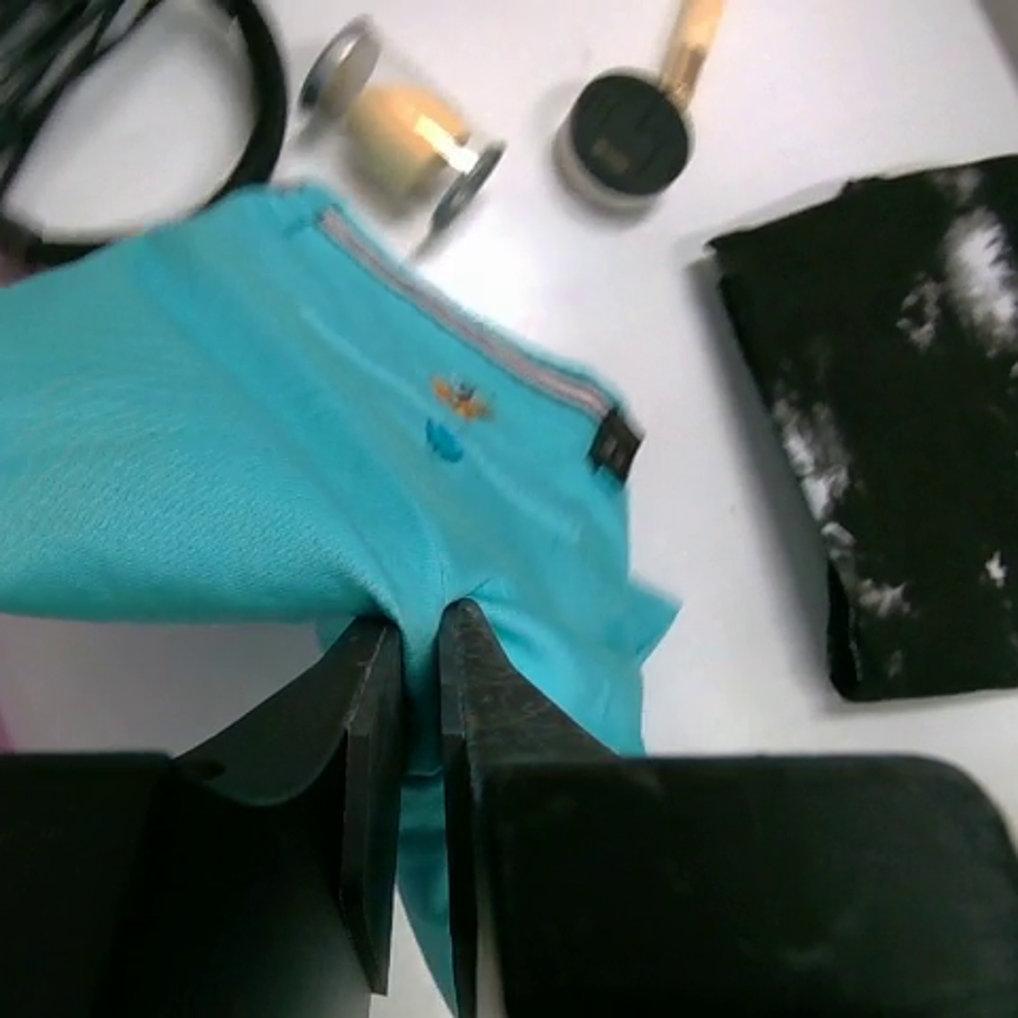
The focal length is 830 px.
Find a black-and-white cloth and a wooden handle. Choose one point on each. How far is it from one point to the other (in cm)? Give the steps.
Black-and-white cloth: pixel (932, 319), depth ≈ 41.4 cm
Wooden handle: pixel (683, 62), depth ≈ 42.2 cm
Gap across the image ≈ 18.2 cm
Depth gap = 42.2 − 41.4 = 0.8 cm
Straight-line distance = √(gap across the image² + depth gap²) = √(18.2² + 0.8²) = 18.2 cm
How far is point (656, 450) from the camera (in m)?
0.406
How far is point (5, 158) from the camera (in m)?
0.338
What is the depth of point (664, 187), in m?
0.400
